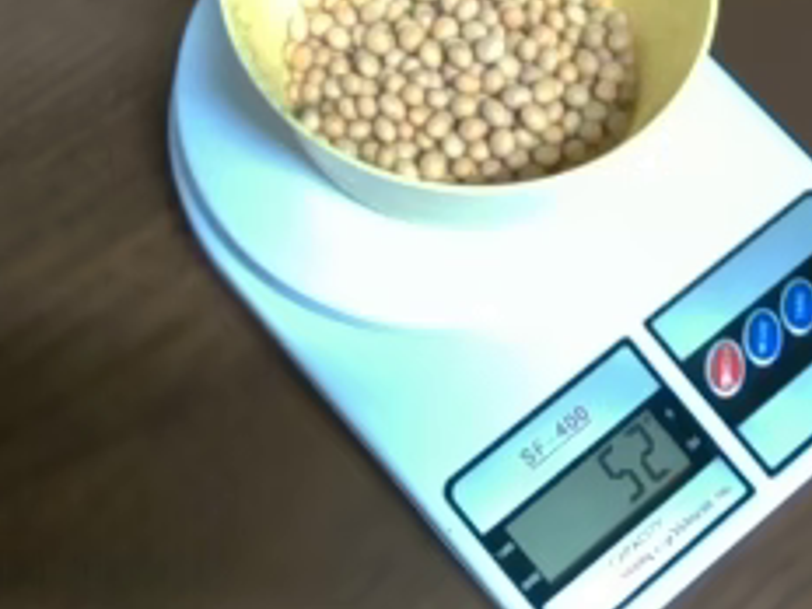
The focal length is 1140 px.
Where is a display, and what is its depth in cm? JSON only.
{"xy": [621, 481], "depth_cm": 30.6}
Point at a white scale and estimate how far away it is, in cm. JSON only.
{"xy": [603, 365], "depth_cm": 30.9}
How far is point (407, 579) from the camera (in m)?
0.314
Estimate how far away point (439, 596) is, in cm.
31.3
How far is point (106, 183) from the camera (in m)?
0.341
